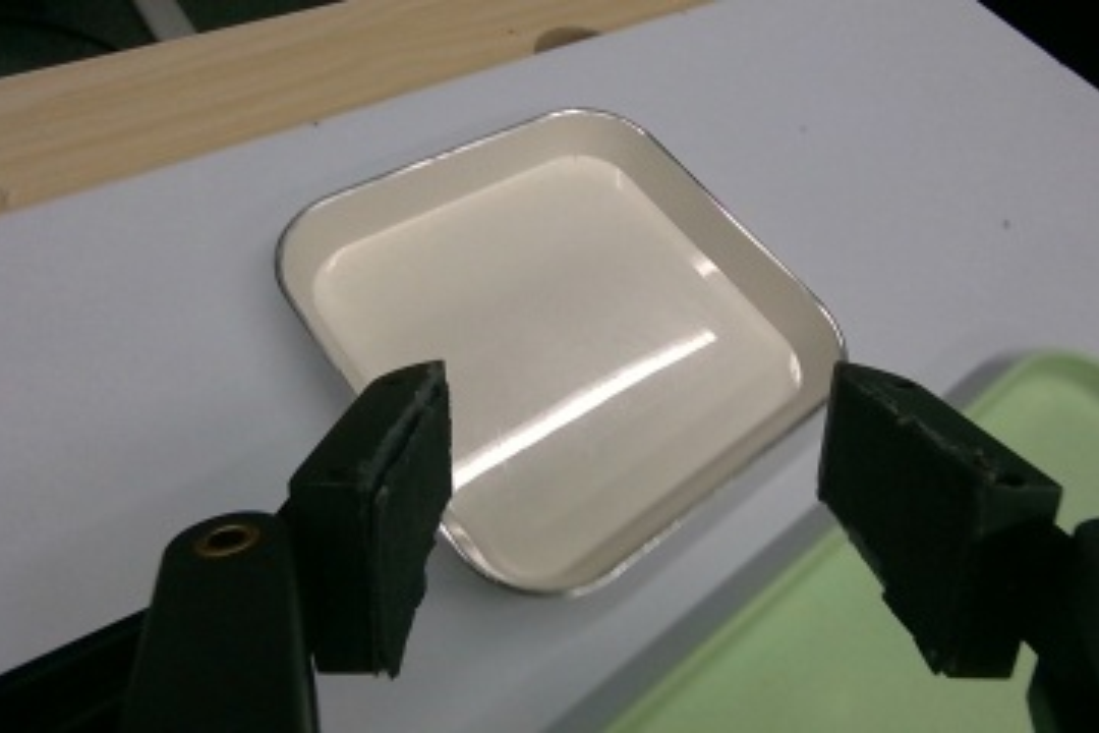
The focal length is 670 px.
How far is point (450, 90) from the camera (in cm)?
28.5
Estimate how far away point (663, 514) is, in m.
0.20
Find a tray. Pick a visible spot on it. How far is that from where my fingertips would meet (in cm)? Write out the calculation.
Where the fingertips would meet: at (636, 410), depth: about 11.4 cm
Tray: at (538, 261), depth: about 24.7 cm
Forward = object depth - fingertip depth = 24.7 - 11.4 = 13.3 cm
Right of the fingertips: about -2.5 cm
Down from the fingertips: about -4.7 cm
Straight-line distance = sqrt(forward^2 + right^2 + down^2) = sqrt(13.3^2 + (-2.5)^2 + (-4.7)^2) = 14.3 cm
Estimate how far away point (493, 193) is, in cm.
25.9
